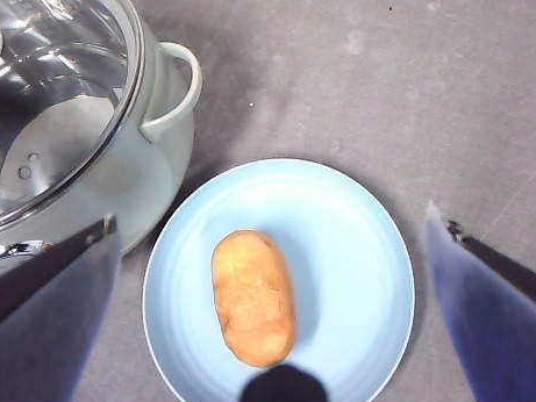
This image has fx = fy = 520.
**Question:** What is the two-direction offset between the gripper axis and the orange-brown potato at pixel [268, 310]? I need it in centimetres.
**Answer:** 0.5 centimetres left, then 16.7 centimetres down

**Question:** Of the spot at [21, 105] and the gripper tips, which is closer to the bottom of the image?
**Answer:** The gripper tips

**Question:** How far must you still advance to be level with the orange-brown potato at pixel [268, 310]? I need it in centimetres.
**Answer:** 16.6 centimetres

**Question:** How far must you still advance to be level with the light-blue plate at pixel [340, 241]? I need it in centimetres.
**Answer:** 24.0 centimetres

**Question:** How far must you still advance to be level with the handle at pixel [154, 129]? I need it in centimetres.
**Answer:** 21.7 centimetres

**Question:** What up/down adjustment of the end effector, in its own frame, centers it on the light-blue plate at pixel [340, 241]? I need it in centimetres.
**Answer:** 16.2 centimetres down

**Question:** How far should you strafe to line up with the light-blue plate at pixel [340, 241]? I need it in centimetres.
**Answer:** 5.2 centimetres right

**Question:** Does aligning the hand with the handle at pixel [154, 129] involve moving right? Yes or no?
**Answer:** No

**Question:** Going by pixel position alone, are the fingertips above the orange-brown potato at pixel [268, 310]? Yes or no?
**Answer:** Yes

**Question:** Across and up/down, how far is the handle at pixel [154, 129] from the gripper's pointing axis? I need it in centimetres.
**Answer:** 8.2 centimetres left, then 5.7 centimetres down

